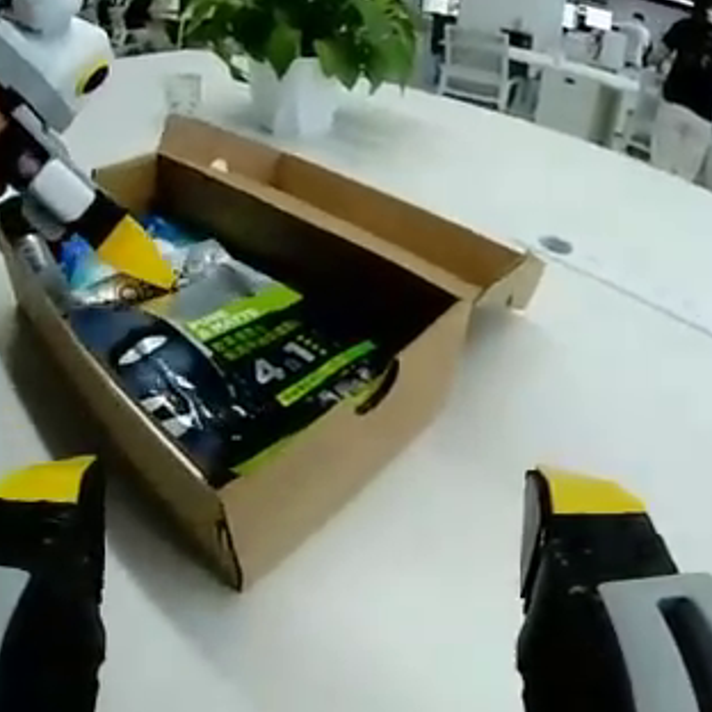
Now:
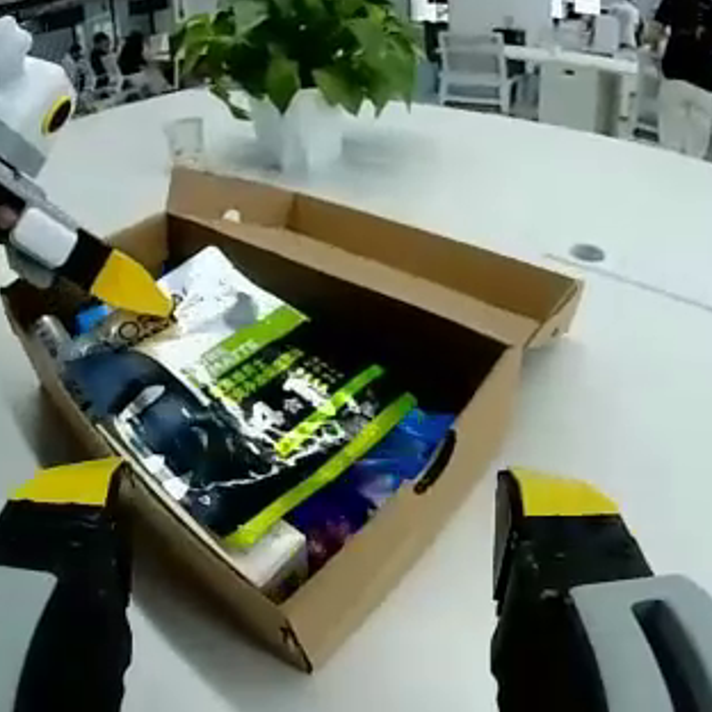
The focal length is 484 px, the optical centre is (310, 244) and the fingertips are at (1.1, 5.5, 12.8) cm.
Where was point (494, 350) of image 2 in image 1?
[444, 301]
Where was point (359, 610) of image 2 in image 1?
[295, 528]
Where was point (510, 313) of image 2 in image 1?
[470, 285]
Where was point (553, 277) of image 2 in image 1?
[510, 251]
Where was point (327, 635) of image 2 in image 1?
[260, 544]
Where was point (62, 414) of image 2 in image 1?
[37, 327]
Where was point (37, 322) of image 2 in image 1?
[22, 239]
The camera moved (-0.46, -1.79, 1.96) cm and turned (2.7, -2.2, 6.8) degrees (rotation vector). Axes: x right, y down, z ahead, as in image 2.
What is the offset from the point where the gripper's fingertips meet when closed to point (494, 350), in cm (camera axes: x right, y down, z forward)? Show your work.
Same point in image 1: (444, 301)
Lens distortion: too large to triangulate
Estimated depth: about 20.9 cm
Right of the camera: about 8.5 cm
Down from the camera: about 4.9 cm
Offset = (right, down, depth) - fingertips = (8.5, 4.9, 20.9) - (1.1, 5.5, 12.8) = (7.4, -0.6, 8.1) cm
Between the fingers? no
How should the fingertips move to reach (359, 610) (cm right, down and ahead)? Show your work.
Same point in image 1: (295, 528)
Lens distortion: too large to triangulate
Estimated depth: about 15.2 cm
Right of the camera: about 1.9 cm
Down from the camera: about 14.6 cm
Offset = (right, down, depth) - fingertips = (1.9, 14.6, 15.2) - (1.1, 5.5, 12.8) = (0.8, 9.1, 2.4) cm
Between the fingers? no
